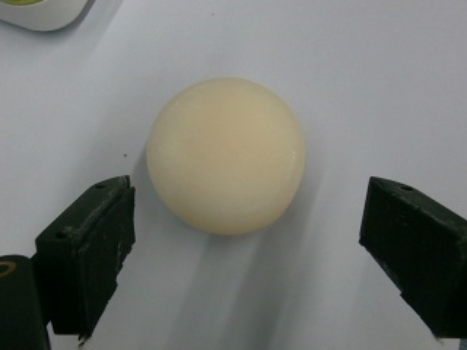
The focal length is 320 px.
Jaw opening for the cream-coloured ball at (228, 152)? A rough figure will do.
62 millimeters

